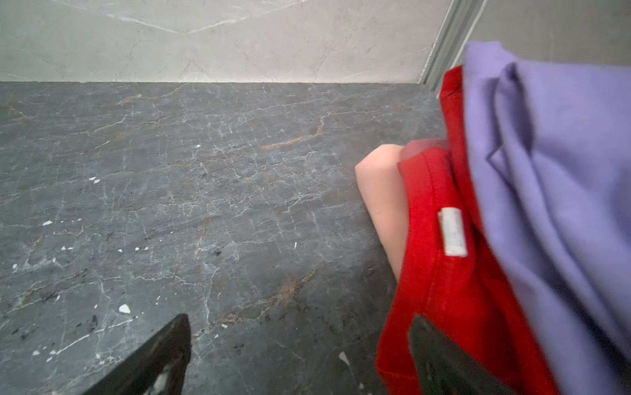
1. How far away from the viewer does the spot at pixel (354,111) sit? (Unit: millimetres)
~340 mm
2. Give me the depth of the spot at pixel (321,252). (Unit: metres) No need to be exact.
~0.20 m
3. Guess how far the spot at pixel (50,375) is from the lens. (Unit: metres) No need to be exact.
~0.14 m
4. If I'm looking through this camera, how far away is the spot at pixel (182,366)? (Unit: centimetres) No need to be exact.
~9 cm
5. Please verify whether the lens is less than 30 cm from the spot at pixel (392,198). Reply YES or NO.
YES
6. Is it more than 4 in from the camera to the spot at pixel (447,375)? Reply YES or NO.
NO
